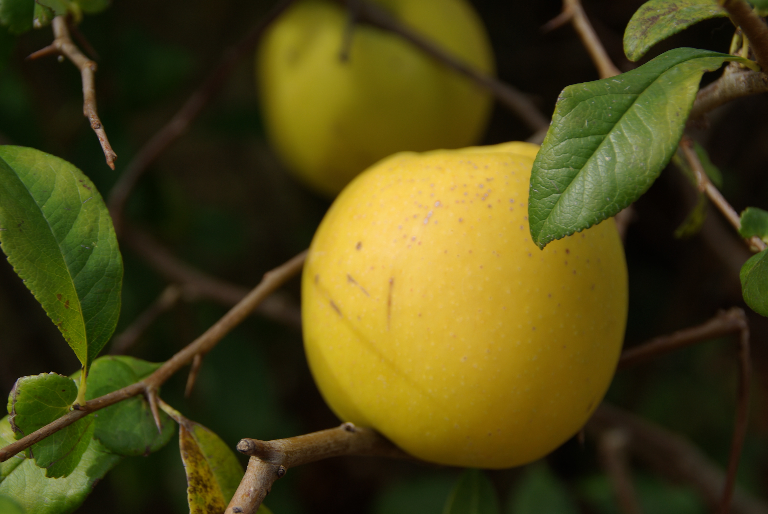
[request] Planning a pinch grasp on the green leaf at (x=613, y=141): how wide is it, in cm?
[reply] 2.0 cm
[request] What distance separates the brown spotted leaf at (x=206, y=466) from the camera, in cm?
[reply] 15.6 cm
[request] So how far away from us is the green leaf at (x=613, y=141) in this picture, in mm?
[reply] 136 mm
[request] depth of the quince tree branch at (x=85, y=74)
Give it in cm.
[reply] 15.7 cm
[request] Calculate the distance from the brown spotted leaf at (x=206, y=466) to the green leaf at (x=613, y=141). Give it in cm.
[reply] 9.1 cm
